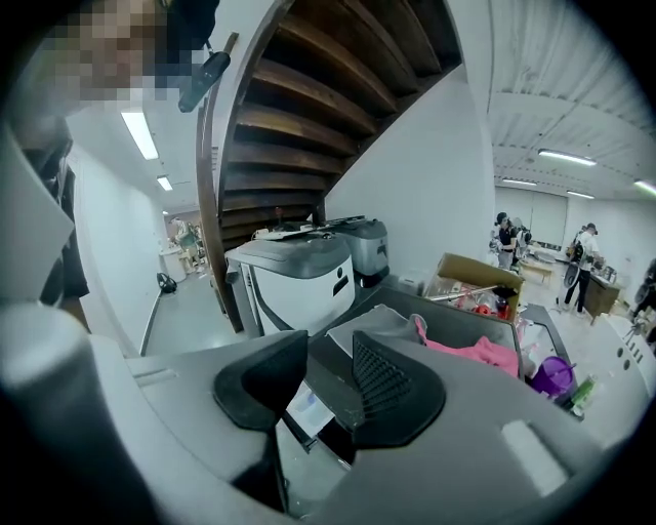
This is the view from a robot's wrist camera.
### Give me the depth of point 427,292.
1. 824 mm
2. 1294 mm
1

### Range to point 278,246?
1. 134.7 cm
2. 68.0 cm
2

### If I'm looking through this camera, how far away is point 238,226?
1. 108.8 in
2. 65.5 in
2

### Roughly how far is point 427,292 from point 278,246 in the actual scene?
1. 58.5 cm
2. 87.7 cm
2

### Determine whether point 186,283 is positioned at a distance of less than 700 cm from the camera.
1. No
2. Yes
2

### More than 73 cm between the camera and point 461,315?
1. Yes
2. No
2

